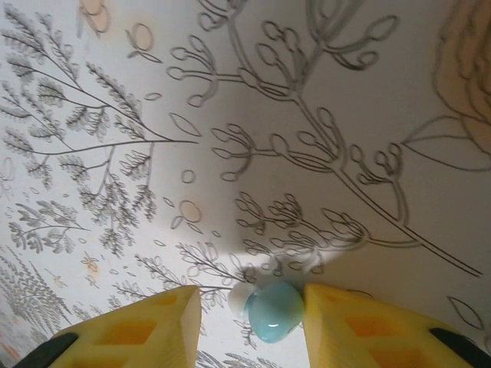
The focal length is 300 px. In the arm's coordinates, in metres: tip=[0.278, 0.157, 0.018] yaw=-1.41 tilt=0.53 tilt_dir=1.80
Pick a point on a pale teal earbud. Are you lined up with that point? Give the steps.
Pale teal earbud: at (273, 310)
Going straight down, the gripper lands at: (251, 297)
Offset right in the image ≈ 0.008 m
Offset up in the image ≈ 0.000 m
Image right, in the arm's axes = (cos(yaw), sin(yaw)) = (cos(-1.41), sin(-1.41)) = (0.160, -0.987)
Image up, in the arm's axes = (-sin(yaw), cos(yaw)) = (0.987, 0.160)
Move = offset right × image right + offset up × image up = 0.008 × (0.160, -0.987) + 0.000 × (0.987, 0.160) = (0.001, -0.008) m
Target = tip + move = (0.278, 0.157) + (0.001, -0.008) = (0.279, 0.149) m
Distance to move = √(0.001² + (-0.008)²) = 0.008 m
Lined up (within 0.02 m)? 0.008 < 0.02, so yes
